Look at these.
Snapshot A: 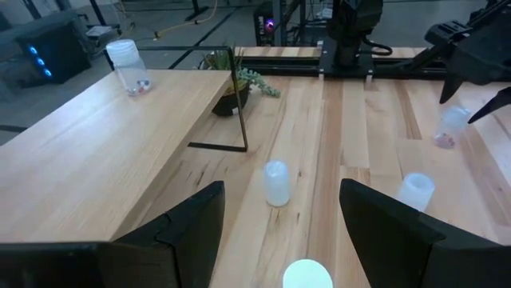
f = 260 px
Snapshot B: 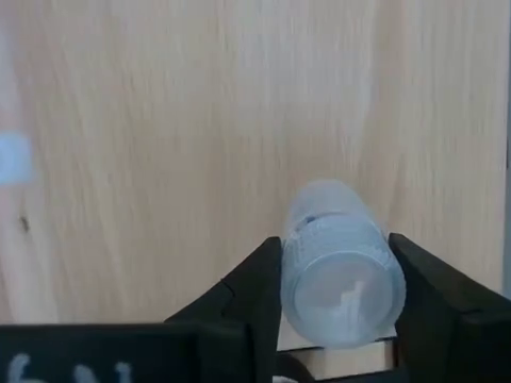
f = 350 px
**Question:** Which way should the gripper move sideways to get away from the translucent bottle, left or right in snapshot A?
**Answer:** right

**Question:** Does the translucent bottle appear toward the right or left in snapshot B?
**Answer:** right

